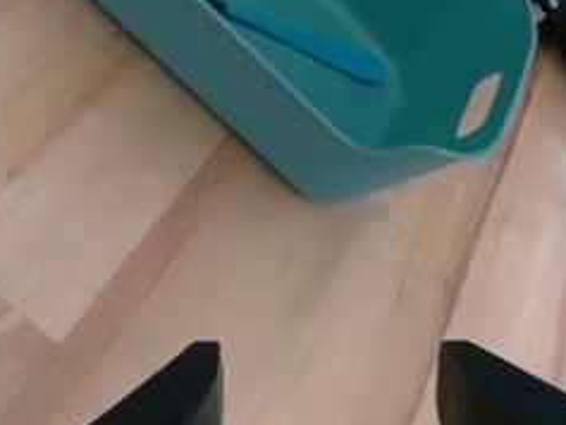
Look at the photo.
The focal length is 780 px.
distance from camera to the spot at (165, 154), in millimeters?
That's 304mm.
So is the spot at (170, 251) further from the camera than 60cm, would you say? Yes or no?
No
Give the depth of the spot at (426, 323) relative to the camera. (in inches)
Maybe 14.1in.
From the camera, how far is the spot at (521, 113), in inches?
Roughly 19.2in.
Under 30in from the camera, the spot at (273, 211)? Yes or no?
Yes
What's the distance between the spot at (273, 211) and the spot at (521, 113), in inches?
~9.0in
